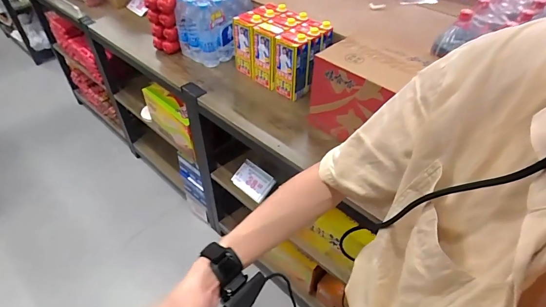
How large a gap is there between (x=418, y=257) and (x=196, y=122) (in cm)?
120.1

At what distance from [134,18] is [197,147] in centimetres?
85.7

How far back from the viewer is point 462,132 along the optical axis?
29.5 centimetres

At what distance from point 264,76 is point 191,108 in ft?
1.11

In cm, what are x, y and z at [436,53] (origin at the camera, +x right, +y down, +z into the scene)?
(43.2, -26.6, 90.7)

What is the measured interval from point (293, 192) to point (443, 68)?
0.24m

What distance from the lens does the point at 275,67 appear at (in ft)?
3.82

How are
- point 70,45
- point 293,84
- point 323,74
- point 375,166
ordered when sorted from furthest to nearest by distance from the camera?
1. point 70,45
2. point 293,84
3. point 323,74
4. point 375,166

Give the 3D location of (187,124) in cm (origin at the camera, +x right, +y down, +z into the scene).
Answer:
(-34.6, -11.8, 139.2)

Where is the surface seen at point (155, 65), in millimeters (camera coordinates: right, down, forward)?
(-472, -353, 1372)

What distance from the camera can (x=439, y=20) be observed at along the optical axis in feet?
4.50

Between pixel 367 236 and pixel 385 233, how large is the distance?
0.70 m

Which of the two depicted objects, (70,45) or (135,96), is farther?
(70,45)

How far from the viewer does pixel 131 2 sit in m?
1.87

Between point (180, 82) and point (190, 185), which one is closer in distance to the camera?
point (180, 82)

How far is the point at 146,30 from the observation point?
5.736 ft

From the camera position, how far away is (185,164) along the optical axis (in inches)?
67.96

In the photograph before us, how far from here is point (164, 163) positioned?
2.01m

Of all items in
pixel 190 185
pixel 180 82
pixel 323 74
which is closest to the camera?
pixel 323 74

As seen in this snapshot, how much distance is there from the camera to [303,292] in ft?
4.63

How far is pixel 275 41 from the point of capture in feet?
3.61

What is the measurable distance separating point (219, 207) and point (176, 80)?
0.67 metres

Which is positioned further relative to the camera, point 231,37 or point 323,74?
point 231,37
